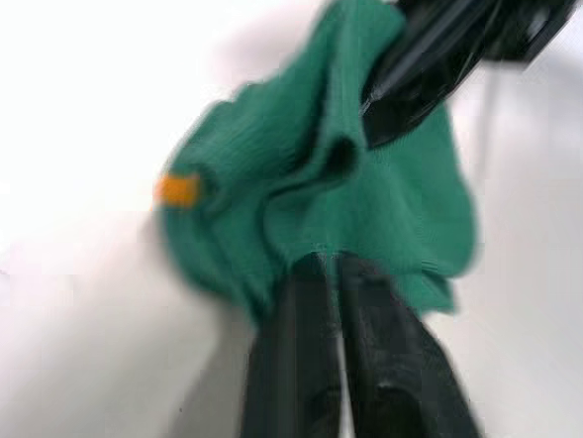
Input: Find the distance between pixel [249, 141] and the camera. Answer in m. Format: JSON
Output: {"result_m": 0.087}
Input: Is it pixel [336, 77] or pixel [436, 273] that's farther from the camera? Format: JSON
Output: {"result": "pixel [436, 273]"}
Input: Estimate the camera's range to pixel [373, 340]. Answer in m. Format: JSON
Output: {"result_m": 0.063}
